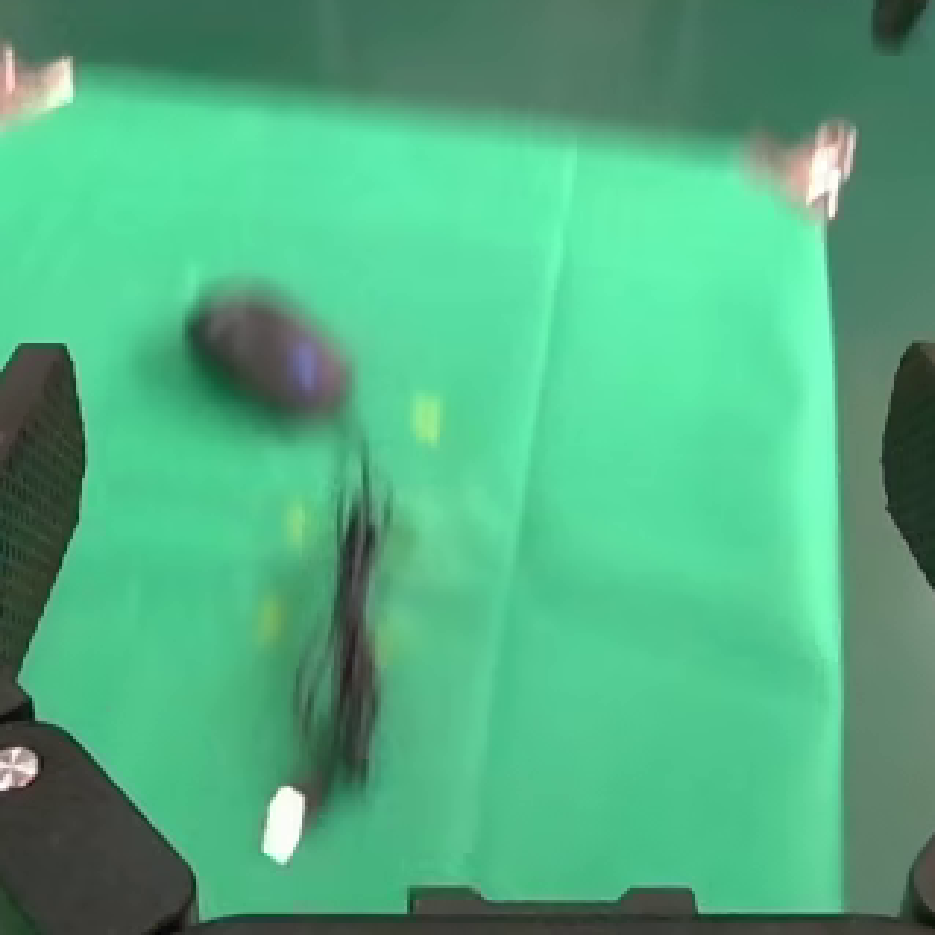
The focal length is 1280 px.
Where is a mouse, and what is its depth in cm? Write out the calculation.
Pixel: (265, 347)
Opposite edges: (195, 311), (348, 398)
Apparent span = sqrt((348 - 195)^2 + (398 - 311)^2) = 176 px
Real span: about 9.6 cm
Depth = focal length * real span / apparent span = 1280 * 9.6 / 176 = 69.8 cm
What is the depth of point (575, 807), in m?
0.533
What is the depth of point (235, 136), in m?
0.849
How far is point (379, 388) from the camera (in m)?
0.695
